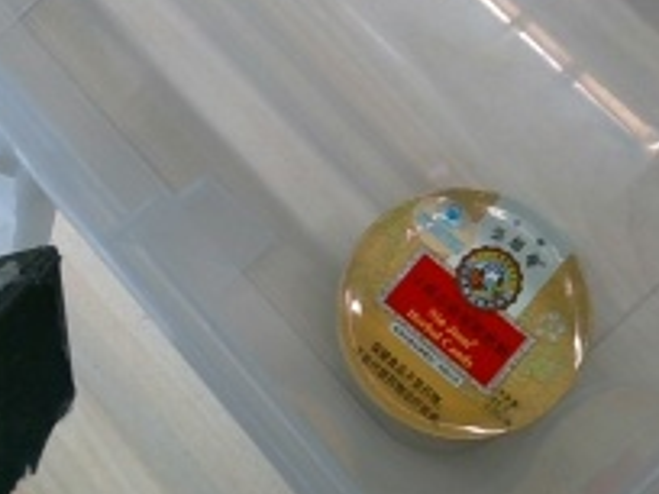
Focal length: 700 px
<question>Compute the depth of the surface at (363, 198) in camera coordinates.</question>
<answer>about 8.9 in</answer>
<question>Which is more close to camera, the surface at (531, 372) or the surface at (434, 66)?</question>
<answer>the surface at (531, 372)</answer>
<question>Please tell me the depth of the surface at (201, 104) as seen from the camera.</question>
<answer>about 9.2 in</answer>
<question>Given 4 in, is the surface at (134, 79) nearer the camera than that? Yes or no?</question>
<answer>no</answer>
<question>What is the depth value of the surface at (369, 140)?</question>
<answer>about 9.0 in</answer>
